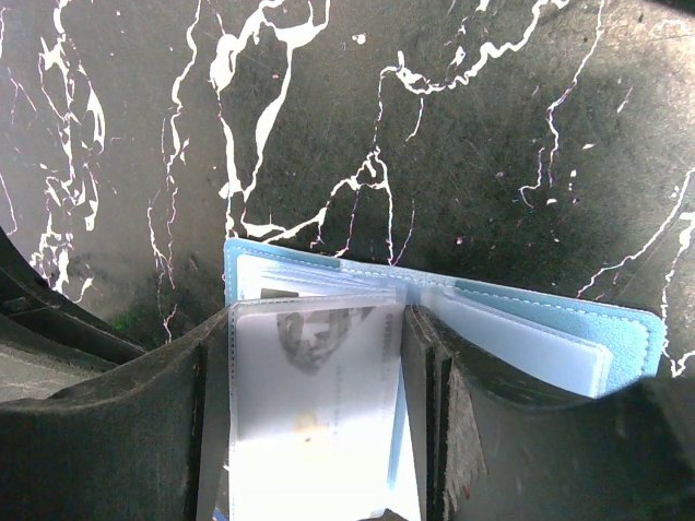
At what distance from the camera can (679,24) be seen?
97 millimetres

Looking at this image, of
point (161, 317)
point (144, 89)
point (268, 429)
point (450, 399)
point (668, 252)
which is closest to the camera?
point (450, 399)

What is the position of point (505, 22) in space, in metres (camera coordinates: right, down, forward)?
(0.042, -0.063, 0.113)

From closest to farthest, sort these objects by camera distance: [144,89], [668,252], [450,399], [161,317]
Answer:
[450,399], [668,252], [144,89], [161,317]

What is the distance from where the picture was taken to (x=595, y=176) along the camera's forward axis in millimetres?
114

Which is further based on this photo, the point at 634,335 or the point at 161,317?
the point at 161,317

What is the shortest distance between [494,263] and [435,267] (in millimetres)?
19

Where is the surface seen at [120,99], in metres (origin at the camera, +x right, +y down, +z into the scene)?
(-0.103, -0.073, 0.195)

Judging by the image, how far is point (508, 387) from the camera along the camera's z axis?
0.075 meters

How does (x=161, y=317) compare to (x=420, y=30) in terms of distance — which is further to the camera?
(x=161, y=317)

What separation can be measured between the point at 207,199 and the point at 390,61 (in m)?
0.099

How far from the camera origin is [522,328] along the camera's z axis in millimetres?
129

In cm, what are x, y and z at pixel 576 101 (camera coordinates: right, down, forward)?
(5.9, -4.1, 11.1)

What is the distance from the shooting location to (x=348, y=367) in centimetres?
13.9

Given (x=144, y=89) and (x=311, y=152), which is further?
(x=144, y=89)

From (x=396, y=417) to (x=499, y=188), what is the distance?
86 mm

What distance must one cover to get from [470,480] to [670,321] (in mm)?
81

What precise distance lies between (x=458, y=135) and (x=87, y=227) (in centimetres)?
21.2

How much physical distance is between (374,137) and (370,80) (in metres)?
0.017

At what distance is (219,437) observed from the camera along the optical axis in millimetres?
108

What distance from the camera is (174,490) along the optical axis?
0.077m

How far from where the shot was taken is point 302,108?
0.151m

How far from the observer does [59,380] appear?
0.118 m
